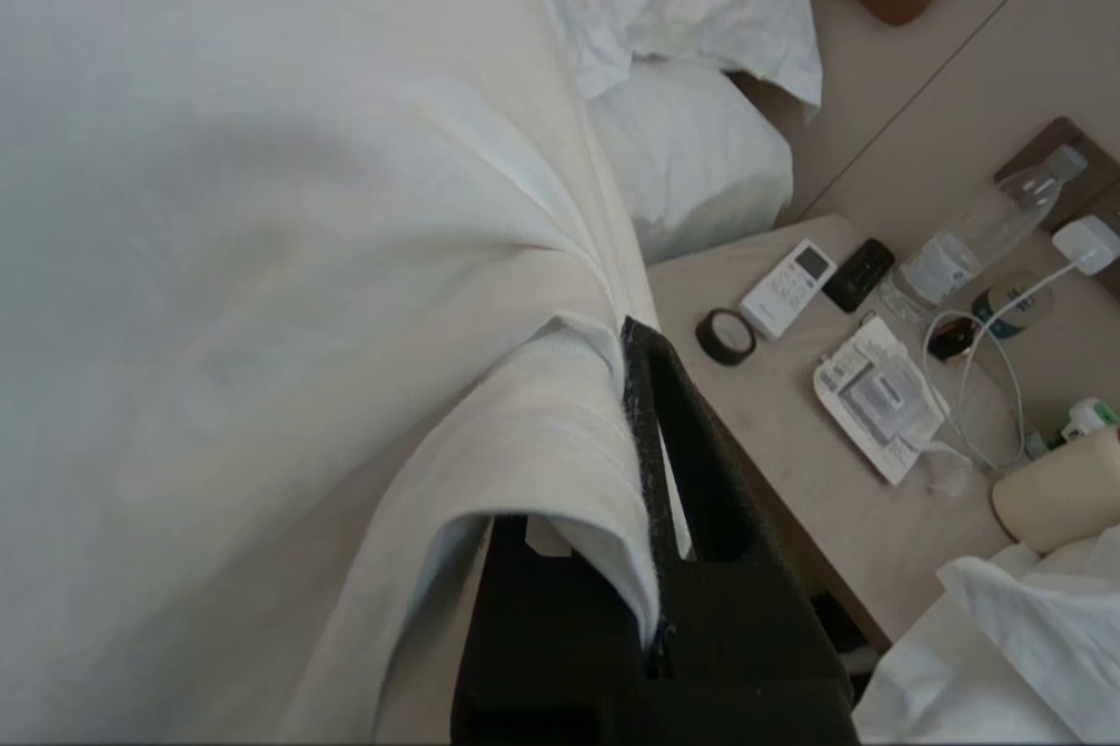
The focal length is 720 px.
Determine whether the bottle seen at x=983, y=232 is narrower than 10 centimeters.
Yes.
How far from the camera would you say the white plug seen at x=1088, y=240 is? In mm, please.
789 millimeters.
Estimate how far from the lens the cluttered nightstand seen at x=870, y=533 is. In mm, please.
665 millimeters.
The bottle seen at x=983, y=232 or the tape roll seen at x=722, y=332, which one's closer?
The tape roll.
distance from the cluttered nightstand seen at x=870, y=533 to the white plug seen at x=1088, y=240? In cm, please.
43.8 centimeters.
